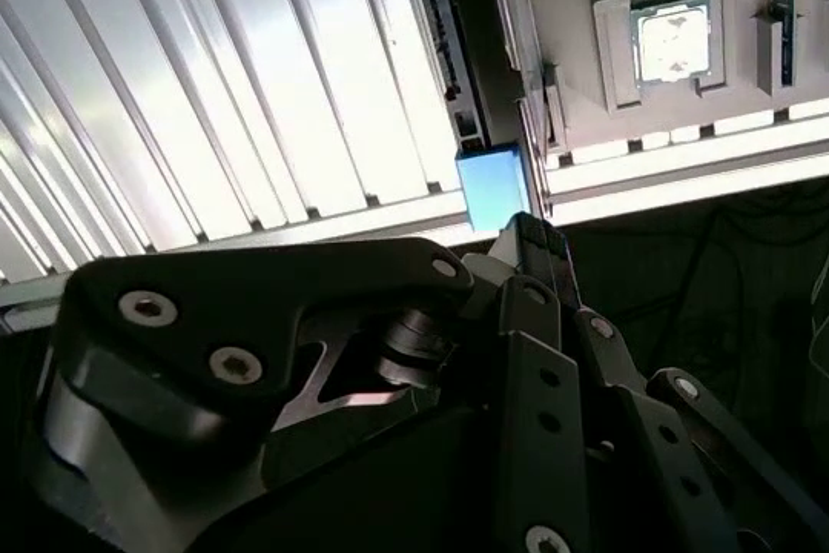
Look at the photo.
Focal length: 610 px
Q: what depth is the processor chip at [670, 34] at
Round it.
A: 29 centimeters.
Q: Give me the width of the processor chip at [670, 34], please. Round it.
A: 4 centimeters.
